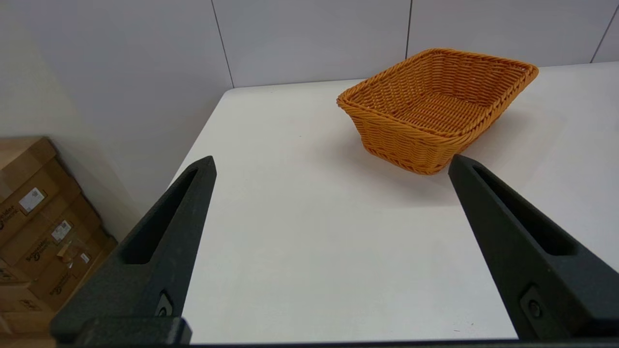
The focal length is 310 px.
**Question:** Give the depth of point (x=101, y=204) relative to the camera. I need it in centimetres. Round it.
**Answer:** 103

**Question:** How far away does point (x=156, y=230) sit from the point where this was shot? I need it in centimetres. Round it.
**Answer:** 9

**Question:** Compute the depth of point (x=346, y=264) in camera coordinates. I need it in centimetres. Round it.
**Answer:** 34

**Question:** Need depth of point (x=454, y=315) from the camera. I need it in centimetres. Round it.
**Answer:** 29

